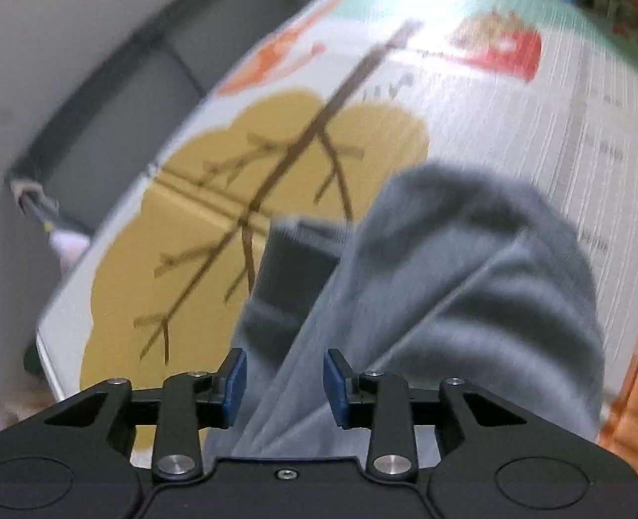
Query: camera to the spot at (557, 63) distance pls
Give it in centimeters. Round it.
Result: 34 cm
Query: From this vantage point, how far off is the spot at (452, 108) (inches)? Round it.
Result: 13 in
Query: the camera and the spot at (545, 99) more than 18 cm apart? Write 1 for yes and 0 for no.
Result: 1
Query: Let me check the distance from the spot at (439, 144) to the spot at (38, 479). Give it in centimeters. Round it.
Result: 35 cm
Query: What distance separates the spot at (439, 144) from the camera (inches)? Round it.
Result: 13 in
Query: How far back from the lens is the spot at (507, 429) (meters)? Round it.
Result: 0.06 m
